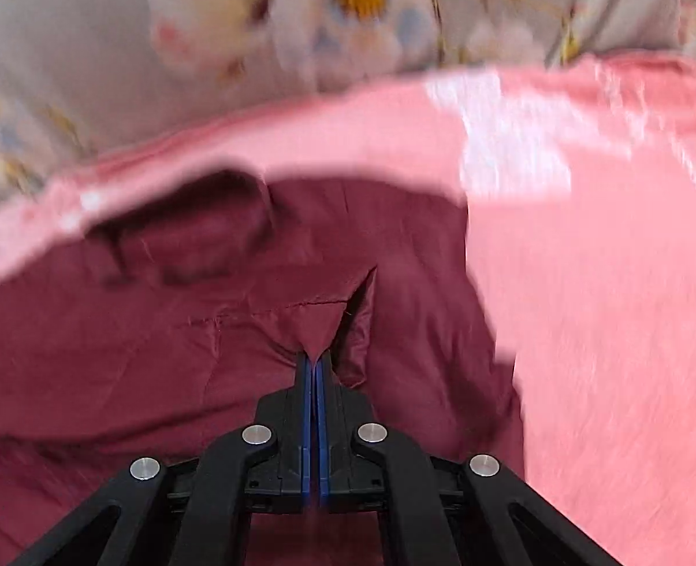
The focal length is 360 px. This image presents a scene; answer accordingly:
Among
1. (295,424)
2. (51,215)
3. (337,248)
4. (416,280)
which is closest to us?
(295,424)

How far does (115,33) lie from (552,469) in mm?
557

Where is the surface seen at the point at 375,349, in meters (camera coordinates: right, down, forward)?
(0.013, 0.032, 0.168)

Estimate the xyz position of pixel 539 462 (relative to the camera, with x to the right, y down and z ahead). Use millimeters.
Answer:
(89, 82, 132)

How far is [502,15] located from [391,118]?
242mm

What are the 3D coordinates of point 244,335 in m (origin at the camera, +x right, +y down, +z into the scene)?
(-0.057, 0.029, 0.191)

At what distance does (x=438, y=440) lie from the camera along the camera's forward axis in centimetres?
13.5

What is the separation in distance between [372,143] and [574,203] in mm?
203

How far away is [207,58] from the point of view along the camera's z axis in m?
0.350

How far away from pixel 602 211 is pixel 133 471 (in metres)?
0.306

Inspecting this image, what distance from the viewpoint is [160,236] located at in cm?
31.1

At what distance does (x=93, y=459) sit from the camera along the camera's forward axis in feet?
0.507

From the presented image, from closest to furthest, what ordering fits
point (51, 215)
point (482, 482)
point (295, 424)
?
point (482, 482)
point (295, 424)
point (51, 215)

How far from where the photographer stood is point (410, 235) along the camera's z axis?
20.5 centimetres

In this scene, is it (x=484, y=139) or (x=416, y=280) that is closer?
(x=416, y=280)

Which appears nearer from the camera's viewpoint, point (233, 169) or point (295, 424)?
point (295, 424)

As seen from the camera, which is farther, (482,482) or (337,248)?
(337,248)

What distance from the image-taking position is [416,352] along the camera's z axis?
0.525ft

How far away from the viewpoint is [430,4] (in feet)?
1.135

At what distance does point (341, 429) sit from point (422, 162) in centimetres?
27.9

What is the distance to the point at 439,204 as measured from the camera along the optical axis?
0.748ft

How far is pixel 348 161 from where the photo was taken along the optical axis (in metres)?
0.328

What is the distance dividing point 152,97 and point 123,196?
0.146 m
